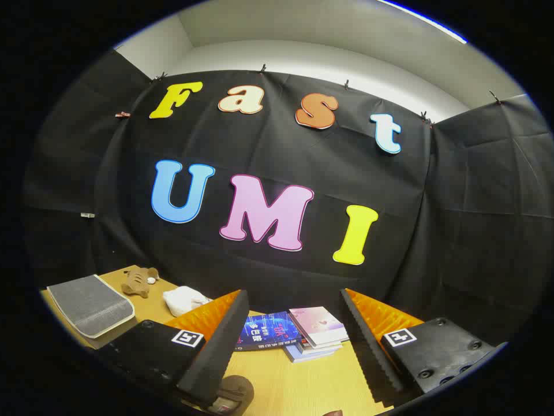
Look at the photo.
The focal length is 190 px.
How far off is pixel (253, 136) from whoever took this picture? 81.5 centimetres
How far off is pixel (296, 206) from whoever took this picture? 80.2 centimetres
How far off is pixel (191, 103) from whoever took this picture? 83.3 centimetres
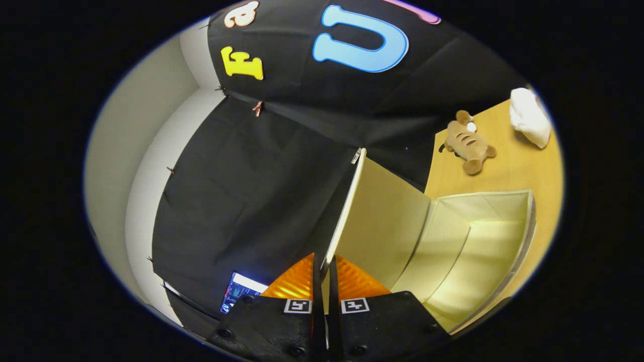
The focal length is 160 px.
How far off is pixel (221, 294) from whoever took this picture? 67.7 centimetres
How far off is pixel (299, 272) from whoever took this picture? 10.2 centimetres
How far off is pixel (230, 160) from whoever took this picture? 87.5 centimetres
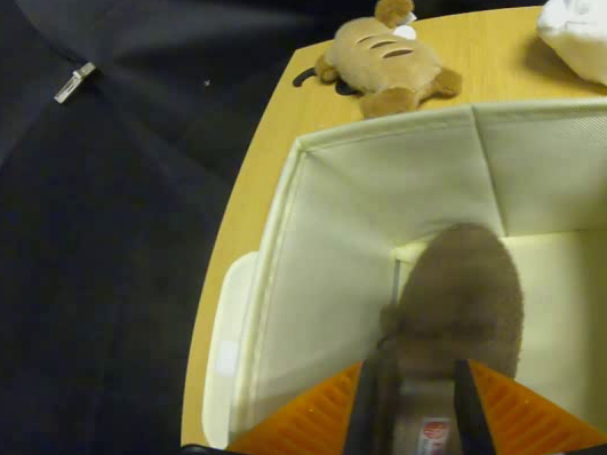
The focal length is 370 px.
How far off is pixel (319, 229) from whoever took this picture? 20.3 centimetres
How far off is pixel (167, 224) from whoever took this picture? 78.4 centimetres
How far off is pixel (225, 270) from whoever took this picture? 43.8 centimetres
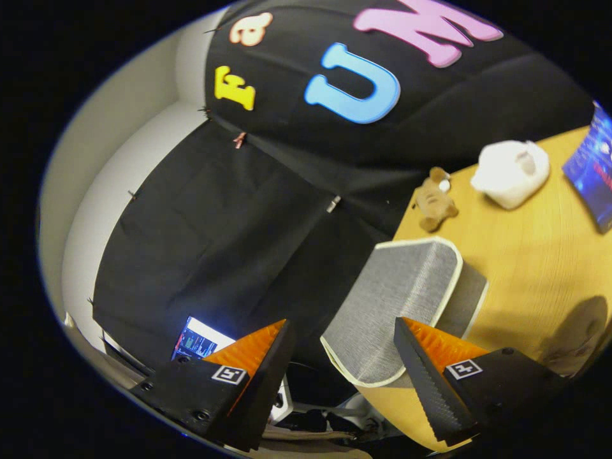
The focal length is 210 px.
How far off is the storage box at (400, 299) from whoever took this picture? 25.3 centimetres
How far off is the small brown teddy bear at (433, 204) from whoever took this picture? 52.3 centimetres
How far off is the white shoe at (510, 173) from whoever took this picture? 24.0 centimetres
